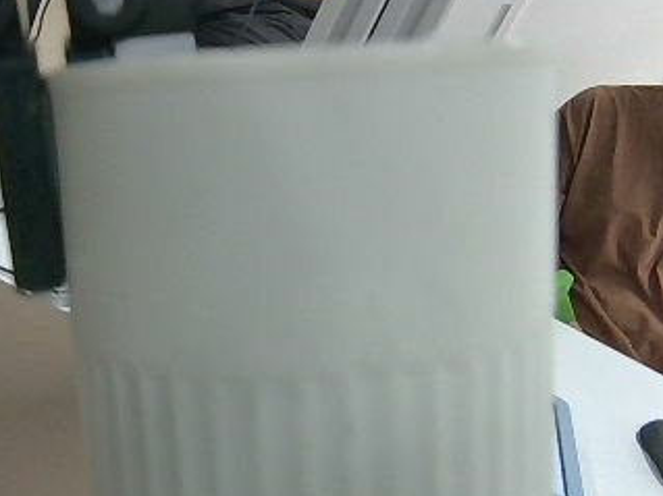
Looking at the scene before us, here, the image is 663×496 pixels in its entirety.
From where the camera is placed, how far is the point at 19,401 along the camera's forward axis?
556 millimetres

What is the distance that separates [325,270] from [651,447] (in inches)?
41.73

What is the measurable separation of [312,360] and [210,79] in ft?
0.116

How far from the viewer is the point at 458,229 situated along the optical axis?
11.8 centimetres

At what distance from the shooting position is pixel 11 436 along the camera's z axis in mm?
530

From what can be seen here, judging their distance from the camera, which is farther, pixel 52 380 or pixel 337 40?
pixel 52 380

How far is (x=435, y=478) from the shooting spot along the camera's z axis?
12.2 centimetres

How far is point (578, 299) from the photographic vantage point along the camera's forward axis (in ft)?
5.316

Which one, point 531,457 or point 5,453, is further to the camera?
point 5,453

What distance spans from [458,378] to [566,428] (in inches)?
35.78

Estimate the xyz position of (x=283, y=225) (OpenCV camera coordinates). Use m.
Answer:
(-0.006, -0.003, 0.113)

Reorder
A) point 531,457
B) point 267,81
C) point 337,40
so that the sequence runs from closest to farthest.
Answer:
point 267,81, point 531,457, point 337,40

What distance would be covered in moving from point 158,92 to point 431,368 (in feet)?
0.154

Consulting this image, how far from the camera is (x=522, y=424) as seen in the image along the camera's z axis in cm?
12.9

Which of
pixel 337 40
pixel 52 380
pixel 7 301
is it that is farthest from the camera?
pixel 7 301

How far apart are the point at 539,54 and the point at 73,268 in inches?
2.73

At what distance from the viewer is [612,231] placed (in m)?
1.587

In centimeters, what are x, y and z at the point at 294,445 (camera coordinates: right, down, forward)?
(-0.5, 2.4, 11.8)

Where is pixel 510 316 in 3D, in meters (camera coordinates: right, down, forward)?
(0.023, 0.009, 0.124)

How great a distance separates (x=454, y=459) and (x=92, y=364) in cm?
5.0

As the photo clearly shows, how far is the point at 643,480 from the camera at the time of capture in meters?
1.040

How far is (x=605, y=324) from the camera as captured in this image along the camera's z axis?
5.230ft

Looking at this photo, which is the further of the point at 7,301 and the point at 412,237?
the point at 7,301
